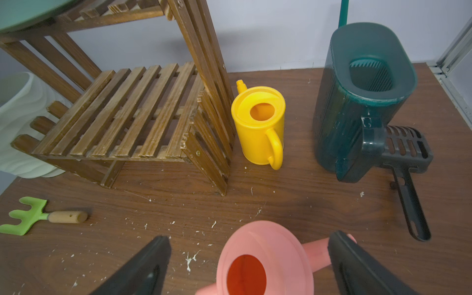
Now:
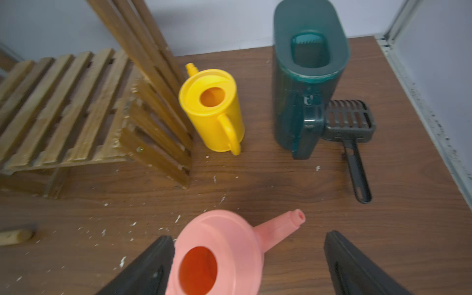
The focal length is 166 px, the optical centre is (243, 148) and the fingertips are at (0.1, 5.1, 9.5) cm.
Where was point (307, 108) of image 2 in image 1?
[366, 130]
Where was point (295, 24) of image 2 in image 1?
[355, 49]
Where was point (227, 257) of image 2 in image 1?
[276, 269]
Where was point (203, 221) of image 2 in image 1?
[251, 229]
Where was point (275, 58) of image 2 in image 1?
[330, 79]
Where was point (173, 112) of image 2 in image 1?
[222, 122]
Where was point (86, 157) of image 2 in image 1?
[153, 154]
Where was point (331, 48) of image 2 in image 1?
[393, 73]
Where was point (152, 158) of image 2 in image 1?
[204, 163]
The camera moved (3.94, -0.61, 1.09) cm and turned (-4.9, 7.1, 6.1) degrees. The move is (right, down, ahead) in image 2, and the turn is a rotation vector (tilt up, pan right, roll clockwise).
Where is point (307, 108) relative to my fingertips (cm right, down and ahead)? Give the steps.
Match in image 1: (366, 130)
Lens distortion: small
Corrected for the turn = (366, 130) rotated by (4.9, -7.1, -6.1) degrees = (335, 106)
Shift in x = 335 - 307 = 28 px
Pixels from centre = 335 - 243 = 92 px
Depth = (focal length * move right - pixels from centre * move ahead) / shift = (166 * 3.94 - 92 * 1.09) / 28 = (654.04 - 100.28) / 28 = 553.76 / 28 = 19.8 cm
Right of the camera: about 7.6 cm
Down from the camera: about -4.5 cm
From the fingertips = (right, down, depth) - fingertips = (7.6, -4.5, 19.8) - (0.1, 5.1, 9.5) = (7.5, -9.6, 10.3) cm
Between the fingers? no
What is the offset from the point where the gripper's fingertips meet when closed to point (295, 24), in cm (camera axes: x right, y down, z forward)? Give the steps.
Match in image 1: (355, 49)
Lens distortion: small
Corrected for the turn = (355, 49) rotated by (4.9, -7.1, -6.1) degrees = (321, 26)
Shift in x = 321 - 295 = 26 px
Pixels from centre = 321 - 243 = 78 px
Depth = (focal length * move right - pixels from centre * move ahead) / shift = (166 * 3.94 - 78 * 1.09) / 26 = (654.04 - 85.02) / 26 = 569.02 / 26 = 21.9 cm
Right of the camera: about 6.8 cm
Down from the camera: about -15.3 cm
From the fingertips = (right, down, depth) - fingertips = (6.8, -15.3, 21.9) - (0.1, 5.1, 9.5) = (6.7, -20.4, 12.4) cm
Between the fingers? no
